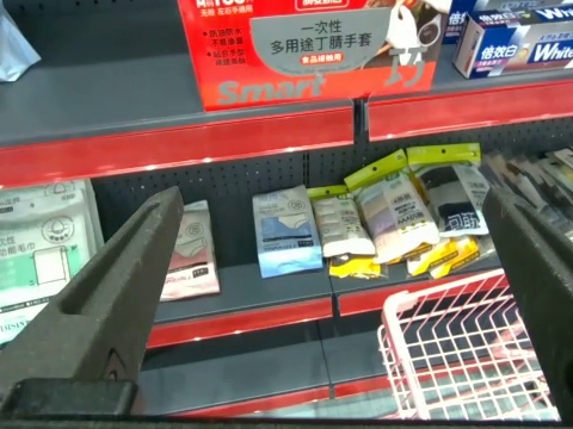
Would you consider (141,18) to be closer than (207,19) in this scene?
No

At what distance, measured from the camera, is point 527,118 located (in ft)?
1.408

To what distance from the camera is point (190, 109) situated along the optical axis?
0.391 meters

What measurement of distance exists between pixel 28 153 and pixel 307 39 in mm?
274

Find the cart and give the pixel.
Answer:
(493,346)

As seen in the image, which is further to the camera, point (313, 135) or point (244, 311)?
point (244, 311)

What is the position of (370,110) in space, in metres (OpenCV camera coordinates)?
(0.083, -0.104, 0.390)

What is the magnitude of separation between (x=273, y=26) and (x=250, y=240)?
1.687 feet

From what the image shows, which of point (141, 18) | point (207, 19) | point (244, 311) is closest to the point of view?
point (207, 19)

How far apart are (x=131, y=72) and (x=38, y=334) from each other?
1.421 feet

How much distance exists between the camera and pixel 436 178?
770mm

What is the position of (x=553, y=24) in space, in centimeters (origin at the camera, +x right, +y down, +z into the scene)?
(26.7, -19.1, 38.6)

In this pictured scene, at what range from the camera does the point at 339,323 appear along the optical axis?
1073 millimetres

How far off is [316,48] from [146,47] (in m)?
0.252

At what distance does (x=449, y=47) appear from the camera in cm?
43.8

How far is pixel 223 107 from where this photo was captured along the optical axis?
0.384 meters

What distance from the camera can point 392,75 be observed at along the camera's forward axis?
0.376 metres

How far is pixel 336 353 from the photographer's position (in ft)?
3.413
